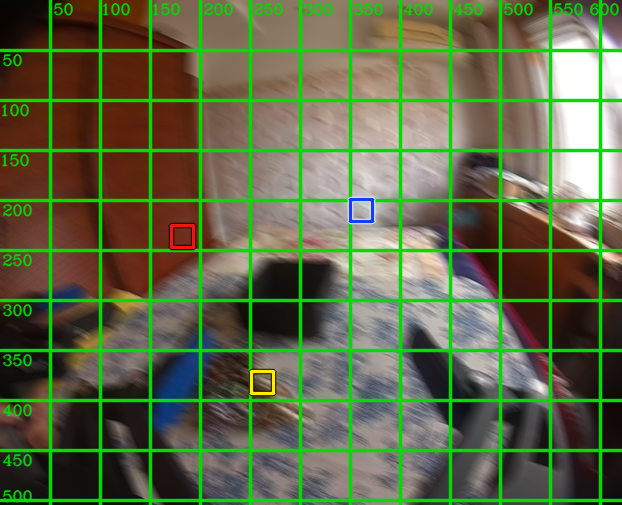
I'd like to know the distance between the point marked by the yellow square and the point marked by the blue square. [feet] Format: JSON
{"estimate_ft": 6.9}
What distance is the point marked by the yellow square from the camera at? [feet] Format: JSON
{"estimate_ft": 0.8}
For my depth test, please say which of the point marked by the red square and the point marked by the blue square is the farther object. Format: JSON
{"estimate": "point marked by the blue square"}
